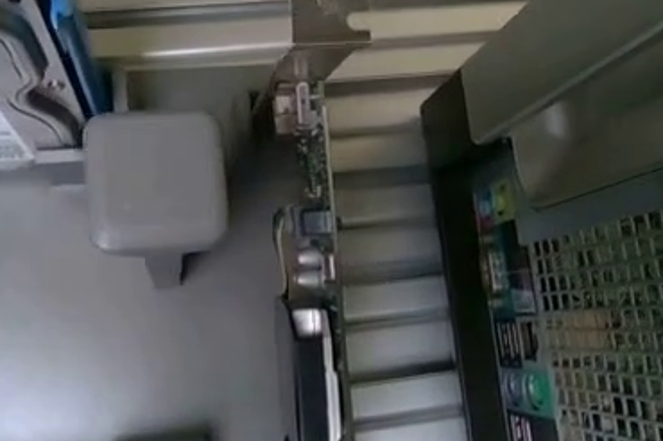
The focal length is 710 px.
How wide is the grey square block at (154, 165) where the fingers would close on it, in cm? About 2.8 centimeters
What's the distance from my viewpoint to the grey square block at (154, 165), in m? About 0.142 meters
